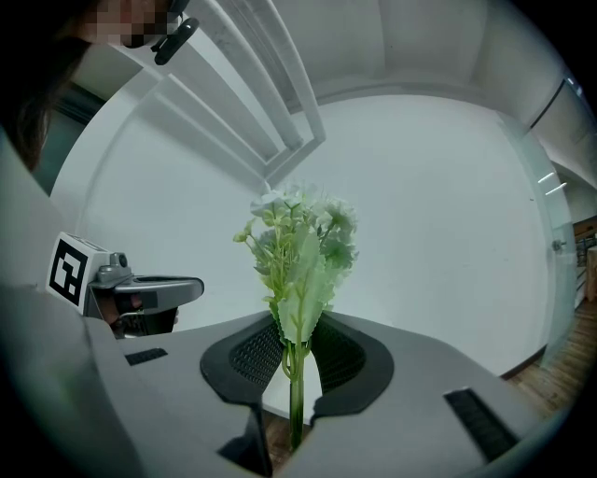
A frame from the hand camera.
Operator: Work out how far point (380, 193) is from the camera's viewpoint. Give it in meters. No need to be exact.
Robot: Around 0.74 m
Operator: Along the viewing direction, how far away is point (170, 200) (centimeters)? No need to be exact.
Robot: Around 45 cm
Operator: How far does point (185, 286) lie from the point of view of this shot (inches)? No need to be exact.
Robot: Around 5 in
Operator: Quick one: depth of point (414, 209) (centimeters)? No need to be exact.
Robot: Around 65 cm
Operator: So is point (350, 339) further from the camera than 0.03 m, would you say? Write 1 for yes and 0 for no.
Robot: 1
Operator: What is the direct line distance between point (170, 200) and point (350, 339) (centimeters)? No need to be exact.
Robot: Around 71 cm
